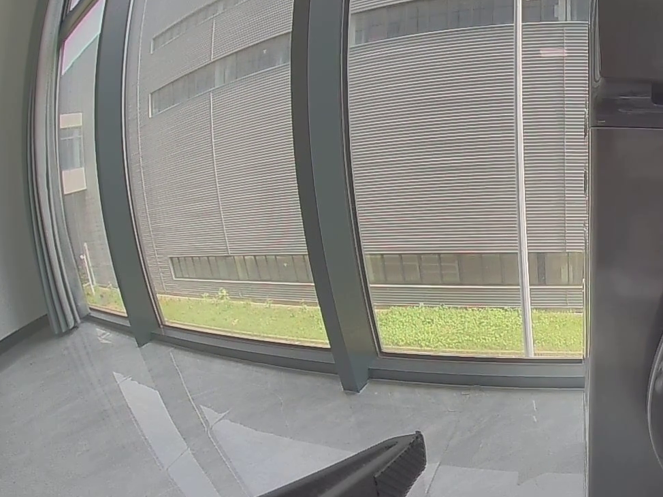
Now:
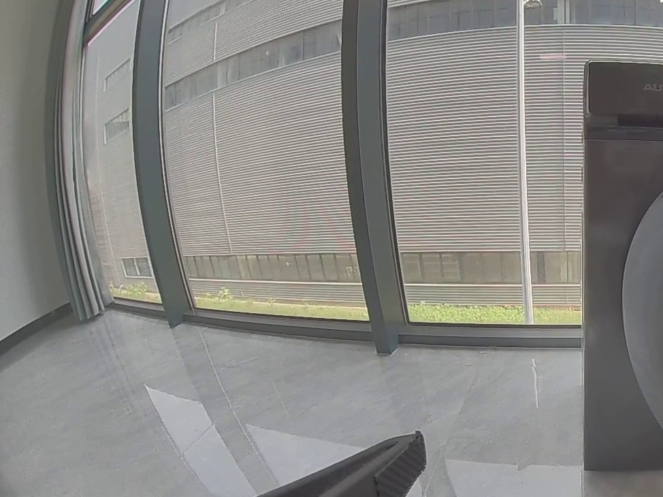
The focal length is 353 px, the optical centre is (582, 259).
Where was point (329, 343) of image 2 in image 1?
[294, 374]
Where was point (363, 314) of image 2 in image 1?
[332, 342]
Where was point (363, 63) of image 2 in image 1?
[318, 46]
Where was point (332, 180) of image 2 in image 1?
[291, 187]
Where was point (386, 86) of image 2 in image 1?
[349, 74]
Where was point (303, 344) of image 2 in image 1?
[266, 374]
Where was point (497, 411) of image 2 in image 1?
[479, 479]
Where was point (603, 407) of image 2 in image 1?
out of view
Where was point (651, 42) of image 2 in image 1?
out of view
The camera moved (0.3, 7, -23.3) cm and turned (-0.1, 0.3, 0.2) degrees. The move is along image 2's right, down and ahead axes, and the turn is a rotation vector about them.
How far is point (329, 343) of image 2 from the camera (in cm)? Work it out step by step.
In image 1: (294, 374)
Lens distortion: too large to triangulate
Depth ≈ 125.0 cm
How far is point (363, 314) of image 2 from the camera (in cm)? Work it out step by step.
In image 1: (332, 342)
Lens distortion: too large to triangulate
Depth ≈ 133.0 cm
